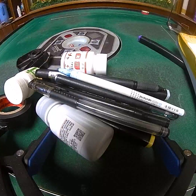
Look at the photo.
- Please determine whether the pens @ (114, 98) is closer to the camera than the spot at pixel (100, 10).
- Yes.
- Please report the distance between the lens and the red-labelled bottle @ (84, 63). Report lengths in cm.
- Estimated at 13.9 cm.
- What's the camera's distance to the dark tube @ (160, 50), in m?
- It's roughly 0.194 m from the lens.
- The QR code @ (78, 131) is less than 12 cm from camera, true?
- Yes.
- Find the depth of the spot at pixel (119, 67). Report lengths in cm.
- Somewhere near 17.5 cm.
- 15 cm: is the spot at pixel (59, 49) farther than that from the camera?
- Yes.
